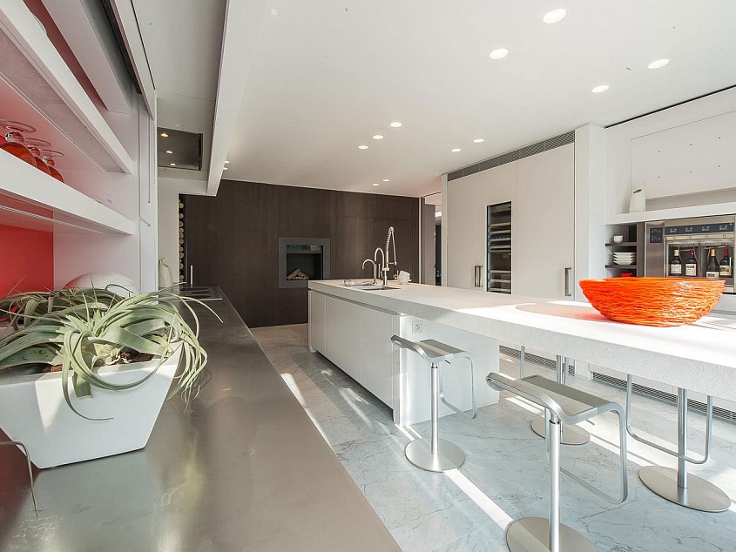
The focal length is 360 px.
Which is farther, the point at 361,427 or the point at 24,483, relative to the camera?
the point at 361,427

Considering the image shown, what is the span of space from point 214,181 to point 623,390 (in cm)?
444

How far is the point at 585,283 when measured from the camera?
1.36 metres

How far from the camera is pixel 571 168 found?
3571 mm

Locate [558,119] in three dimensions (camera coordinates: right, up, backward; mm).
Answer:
(1750, 1438, -3294)

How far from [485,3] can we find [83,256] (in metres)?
2.19

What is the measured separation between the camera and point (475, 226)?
478 cm

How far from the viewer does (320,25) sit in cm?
195

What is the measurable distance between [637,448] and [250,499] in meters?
2.62

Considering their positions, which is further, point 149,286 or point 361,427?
point 361,427

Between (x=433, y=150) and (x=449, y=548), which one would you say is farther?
(x=433, y=150)

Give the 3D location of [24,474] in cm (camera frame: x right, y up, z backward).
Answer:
(-42, -24, -44)

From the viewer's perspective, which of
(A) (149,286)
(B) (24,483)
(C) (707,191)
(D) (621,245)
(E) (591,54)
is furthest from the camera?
(D) (621,245)

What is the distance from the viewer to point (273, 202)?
234 inches

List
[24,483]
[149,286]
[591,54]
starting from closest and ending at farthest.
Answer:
1. [24,483]
2. [149,286]
3. [591,54]

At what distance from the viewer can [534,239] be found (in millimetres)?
3992

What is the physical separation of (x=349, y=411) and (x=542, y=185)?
3.08 metres

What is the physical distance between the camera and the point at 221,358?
3.32 feet

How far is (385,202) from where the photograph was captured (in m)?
6.86

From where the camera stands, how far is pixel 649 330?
118 centimetres

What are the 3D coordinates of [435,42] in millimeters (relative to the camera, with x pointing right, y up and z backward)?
(400, 1383, -2101)

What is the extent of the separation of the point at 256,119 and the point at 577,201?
3.16 m

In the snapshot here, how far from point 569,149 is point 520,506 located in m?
3.29
